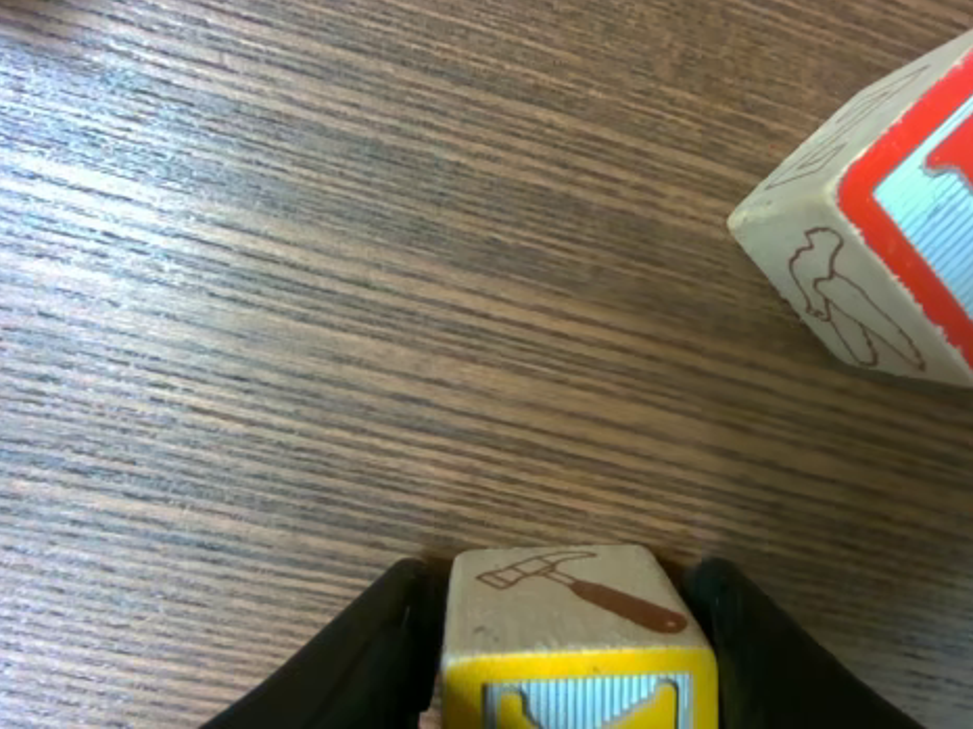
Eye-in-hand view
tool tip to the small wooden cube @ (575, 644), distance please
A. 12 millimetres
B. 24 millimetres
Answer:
B
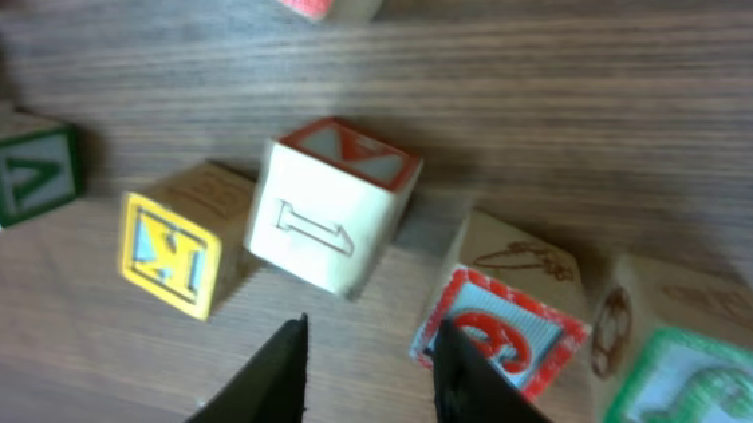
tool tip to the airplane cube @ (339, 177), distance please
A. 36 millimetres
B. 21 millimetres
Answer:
A
